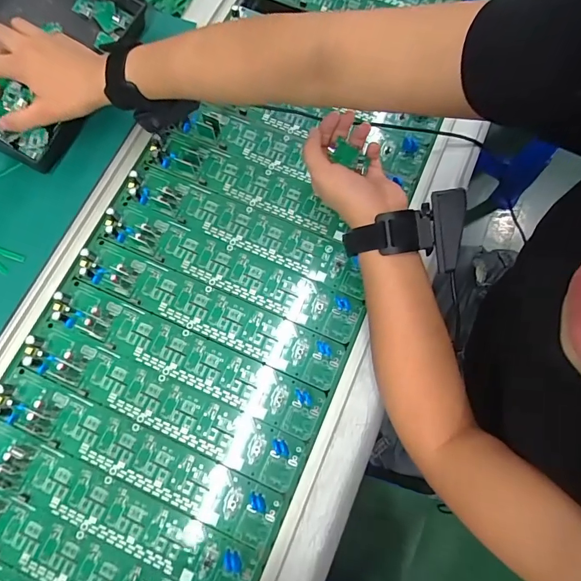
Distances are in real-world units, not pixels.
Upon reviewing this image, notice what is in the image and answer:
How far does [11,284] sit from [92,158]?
0.150 m

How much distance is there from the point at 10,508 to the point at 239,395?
0.218 m

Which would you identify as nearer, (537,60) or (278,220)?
(537,60)

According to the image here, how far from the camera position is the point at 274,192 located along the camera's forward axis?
440mm

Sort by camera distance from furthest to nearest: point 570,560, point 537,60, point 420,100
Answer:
point 420,100 → point 537,60 → point 570,560

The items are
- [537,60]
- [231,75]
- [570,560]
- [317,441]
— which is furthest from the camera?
[317,441]

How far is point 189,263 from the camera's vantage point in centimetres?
41.9

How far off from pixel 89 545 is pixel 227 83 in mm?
409

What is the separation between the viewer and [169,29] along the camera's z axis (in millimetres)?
498

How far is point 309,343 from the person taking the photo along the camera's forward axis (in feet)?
1.310

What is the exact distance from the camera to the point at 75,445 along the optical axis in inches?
14.64

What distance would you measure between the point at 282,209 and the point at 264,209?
0.019m

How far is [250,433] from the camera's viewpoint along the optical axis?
37.7 cm

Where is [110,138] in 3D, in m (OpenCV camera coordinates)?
(-0.189, -0.160, 0.430)

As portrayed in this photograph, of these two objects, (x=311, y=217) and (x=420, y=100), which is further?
(x=311, y=217)

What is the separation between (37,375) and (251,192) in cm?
27.5

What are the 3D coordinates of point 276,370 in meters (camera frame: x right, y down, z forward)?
(-0.013, 0.076, 0.392)

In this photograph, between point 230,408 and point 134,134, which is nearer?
point 230,408

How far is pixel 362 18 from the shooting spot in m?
0.289

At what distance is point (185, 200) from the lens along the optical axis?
1.443 ft

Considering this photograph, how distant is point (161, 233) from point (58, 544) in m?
0.295

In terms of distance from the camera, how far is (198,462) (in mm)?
369

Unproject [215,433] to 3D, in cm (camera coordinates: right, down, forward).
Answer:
(-6.8, 13.1, 37.7)
